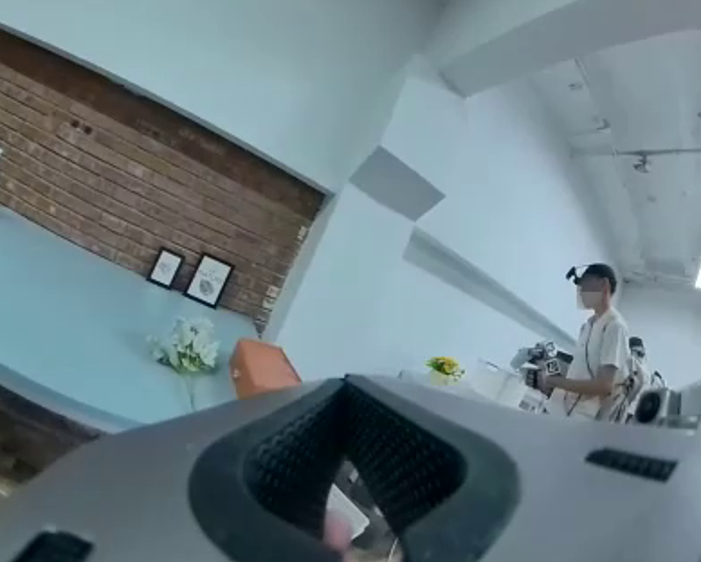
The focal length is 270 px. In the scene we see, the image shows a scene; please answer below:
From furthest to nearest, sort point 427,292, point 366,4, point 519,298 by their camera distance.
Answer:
point 519,298
point 427,292
point 366,4

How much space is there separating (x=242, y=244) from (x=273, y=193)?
0.266m

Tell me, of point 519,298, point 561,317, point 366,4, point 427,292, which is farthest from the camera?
point 561,317

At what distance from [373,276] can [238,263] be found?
61.1cm

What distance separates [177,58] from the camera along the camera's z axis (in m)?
0.709

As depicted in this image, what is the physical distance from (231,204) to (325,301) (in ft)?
1.917

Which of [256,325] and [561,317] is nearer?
[256,325]

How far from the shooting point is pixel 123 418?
0.348 m

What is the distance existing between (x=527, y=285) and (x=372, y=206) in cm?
162.1

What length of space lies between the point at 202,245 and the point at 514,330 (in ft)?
8.174

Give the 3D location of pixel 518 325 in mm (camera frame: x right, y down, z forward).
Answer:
(1515, 431, 2274)

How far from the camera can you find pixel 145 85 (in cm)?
68.8

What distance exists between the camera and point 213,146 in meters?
0.980

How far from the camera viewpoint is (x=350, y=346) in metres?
1.259

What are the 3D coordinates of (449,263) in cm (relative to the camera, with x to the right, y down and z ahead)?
(63.6, -10.1, 168.9)

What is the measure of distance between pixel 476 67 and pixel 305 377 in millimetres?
1559

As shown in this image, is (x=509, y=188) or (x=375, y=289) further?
(x=509, y=188)

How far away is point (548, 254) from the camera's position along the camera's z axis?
6.948ft

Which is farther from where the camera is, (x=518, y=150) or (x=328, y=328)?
(x=518, y=150)

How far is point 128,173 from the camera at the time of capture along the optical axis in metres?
0.848

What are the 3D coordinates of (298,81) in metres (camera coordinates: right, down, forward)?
(-0.218, -0.830, 0.941)

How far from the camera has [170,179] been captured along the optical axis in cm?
93.2

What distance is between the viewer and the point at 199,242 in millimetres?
1048
